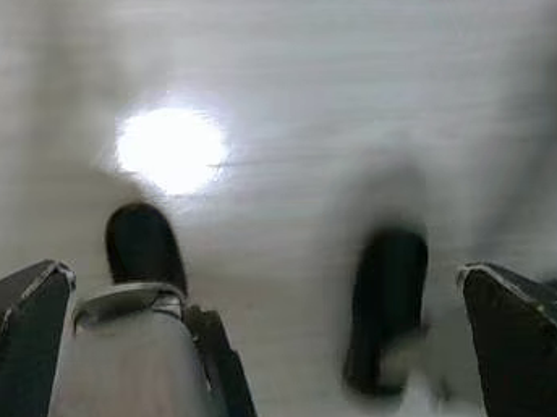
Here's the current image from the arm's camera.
[request] Is distance camera to the surface at (144, 125) smaller than 1m? Return JSON.
[reply] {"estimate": true}
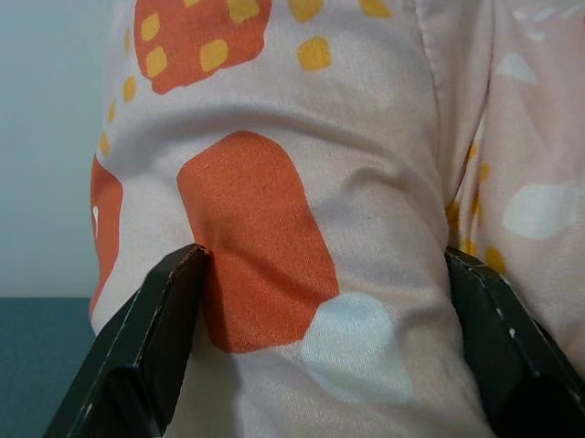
[request] Is distance camera to the surface at (399, 292) smaller than 0.065m? Return JSON.
[reply] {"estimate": false}
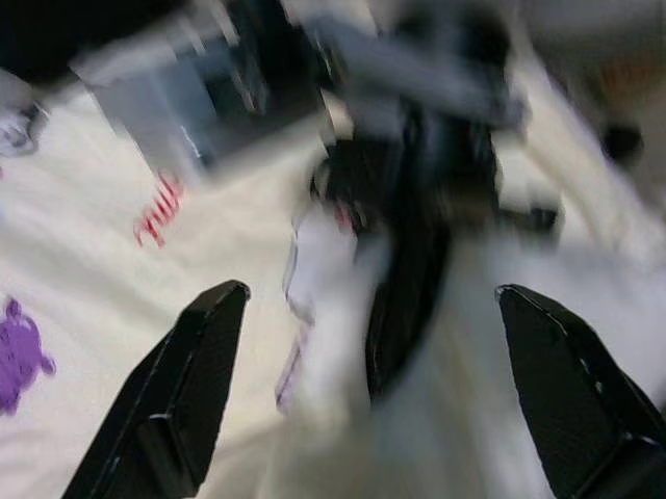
[request] Is distance camera to the surface at (133, 214) smaller than 0.6m? Return JSON.
[reply] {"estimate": true}
